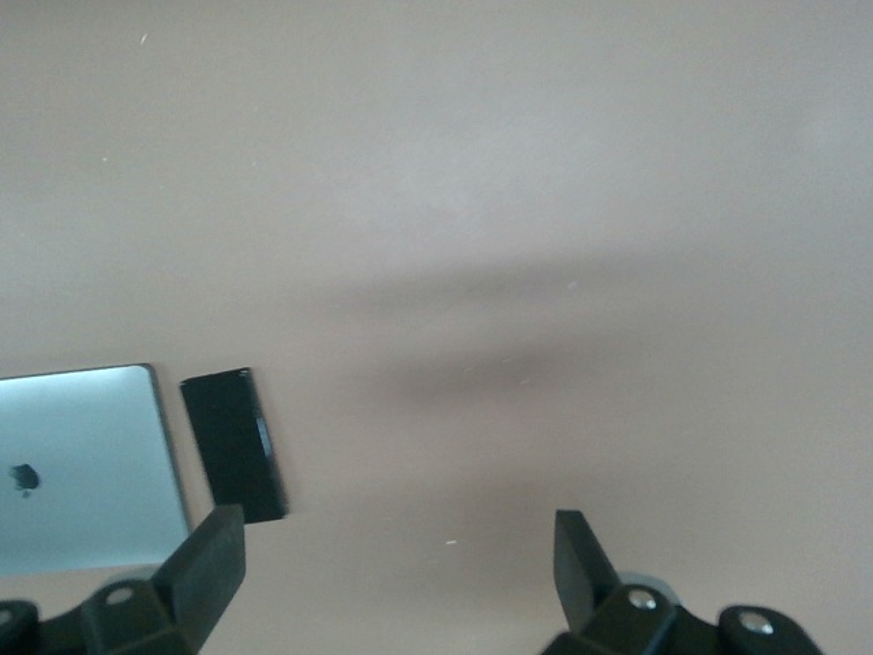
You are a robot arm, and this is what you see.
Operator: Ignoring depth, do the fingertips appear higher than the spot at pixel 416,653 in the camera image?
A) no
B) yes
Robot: B
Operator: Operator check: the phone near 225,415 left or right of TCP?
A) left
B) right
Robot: A
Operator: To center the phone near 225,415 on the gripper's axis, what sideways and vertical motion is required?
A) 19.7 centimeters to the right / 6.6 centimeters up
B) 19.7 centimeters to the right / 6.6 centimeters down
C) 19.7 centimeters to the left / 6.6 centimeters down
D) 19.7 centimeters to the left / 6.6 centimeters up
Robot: C
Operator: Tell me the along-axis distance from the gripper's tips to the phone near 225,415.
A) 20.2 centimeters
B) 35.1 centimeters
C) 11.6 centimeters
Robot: B
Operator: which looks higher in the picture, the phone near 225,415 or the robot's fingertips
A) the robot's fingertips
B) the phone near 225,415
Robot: B
